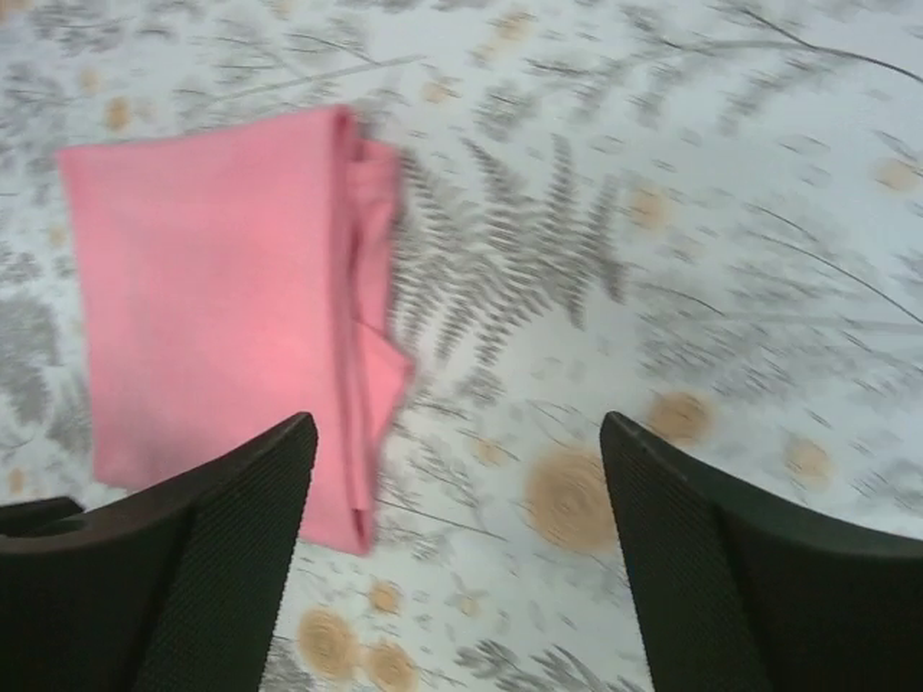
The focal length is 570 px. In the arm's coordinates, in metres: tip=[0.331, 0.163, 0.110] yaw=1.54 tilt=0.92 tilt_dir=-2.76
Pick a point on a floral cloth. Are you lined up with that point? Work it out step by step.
Floral cloth: pixel (661, 224)
Going straight down, the gripper lands at: (568, 386)
Error right in the picture ~ 0.036 m
Error up in the picture ~ 0.064 m
Picture right, in the arm's axes = (cos(yaw), sin(yaw)) = (cos(1.54), sin(1.54)) = (0.031, 1.000)
Picture up, in the arm's axes = (-sin(yaw), cos(yaw)) = (-1.000, 0.031)
Move = error right * picture right + error up * picture up = 0.036 * (0.031, 1.000) + 0.064 * (-1.000, 0.031) = (-0.063, 0.038) m
Goal = tip + move = (0.331, 0.163) + (-0.063, 0.038) = (0.268, 0.201) m
Length of the move = sqrt((-0.063)**2 + 0.038**2) = 0.074 m
Lined up (within 0.02 m)? 0.074 >= 0.02, so no
